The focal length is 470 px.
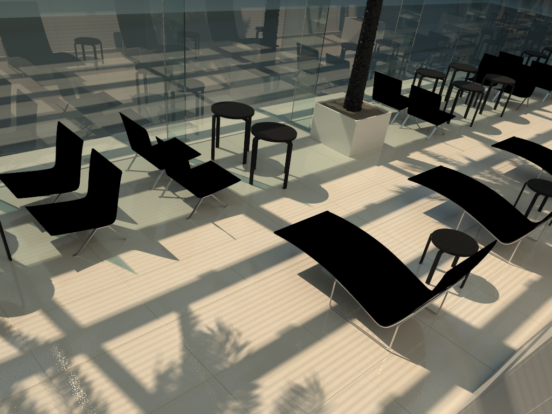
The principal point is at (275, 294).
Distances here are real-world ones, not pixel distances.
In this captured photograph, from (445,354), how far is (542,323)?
1.46 m

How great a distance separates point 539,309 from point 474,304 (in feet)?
2.65

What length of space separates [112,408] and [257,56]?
655 cm

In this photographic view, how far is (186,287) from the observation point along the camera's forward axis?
16.9 ft

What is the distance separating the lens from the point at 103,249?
550cm

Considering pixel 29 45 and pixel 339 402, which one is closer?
pixel 339 402

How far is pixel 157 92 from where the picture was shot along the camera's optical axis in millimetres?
7092

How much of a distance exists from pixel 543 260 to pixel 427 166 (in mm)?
2884

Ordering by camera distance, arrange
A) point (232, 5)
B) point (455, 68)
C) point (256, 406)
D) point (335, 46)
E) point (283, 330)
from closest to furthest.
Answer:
point (256, 406) < point (283, 330) < point (232, 5) < point (335, 46) < point (455, 68)

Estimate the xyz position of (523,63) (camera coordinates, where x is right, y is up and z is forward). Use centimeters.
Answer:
(802, 748, 1521)

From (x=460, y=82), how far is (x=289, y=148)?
5.79 meters

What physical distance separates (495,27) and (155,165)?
1130 centimetres

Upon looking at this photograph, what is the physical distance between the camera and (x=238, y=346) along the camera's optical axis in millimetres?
4563

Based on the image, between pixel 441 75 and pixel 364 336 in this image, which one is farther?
pixel 441 75

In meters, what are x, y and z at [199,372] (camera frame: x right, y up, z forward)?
(-0.69, -0.71, 4.27)

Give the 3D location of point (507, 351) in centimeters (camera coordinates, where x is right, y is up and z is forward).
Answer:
(243, -60, 494)

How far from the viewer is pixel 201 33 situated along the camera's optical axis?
7.05 metres

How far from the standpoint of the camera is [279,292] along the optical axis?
5.26 metres

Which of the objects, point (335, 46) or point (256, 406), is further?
point (335, 46)

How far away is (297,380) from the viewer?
4.32 meters

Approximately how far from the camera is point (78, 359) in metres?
4.22

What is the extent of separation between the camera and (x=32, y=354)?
4.21 metres

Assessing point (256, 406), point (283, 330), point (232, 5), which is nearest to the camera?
point (256, 406)
